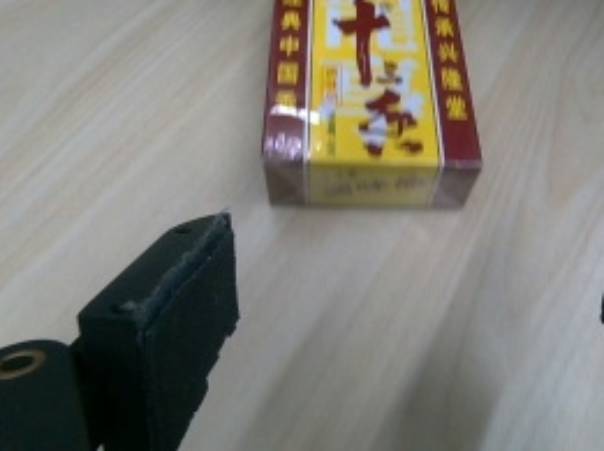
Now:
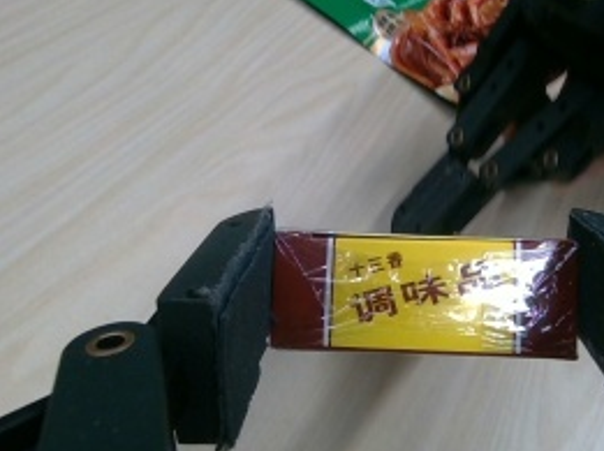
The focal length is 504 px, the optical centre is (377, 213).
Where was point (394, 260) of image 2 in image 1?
moved
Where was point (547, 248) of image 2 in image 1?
moved
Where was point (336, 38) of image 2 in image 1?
out of view
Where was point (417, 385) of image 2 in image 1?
hidden
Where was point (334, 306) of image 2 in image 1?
moved
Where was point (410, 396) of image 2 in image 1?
hidden
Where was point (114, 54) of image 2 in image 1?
out of view
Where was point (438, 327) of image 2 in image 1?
moved
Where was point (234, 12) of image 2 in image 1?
out of view
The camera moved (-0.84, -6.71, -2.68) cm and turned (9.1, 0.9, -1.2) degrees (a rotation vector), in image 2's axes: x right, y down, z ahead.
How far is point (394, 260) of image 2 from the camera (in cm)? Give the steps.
Match in image 1: it moved, so can't triangulate
Depth ≈ 8.3 cm
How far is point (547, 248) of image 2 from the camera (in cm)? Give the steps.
Match in image 1: it moved, so can't triangulate
Depth ≈ 8.4 cm
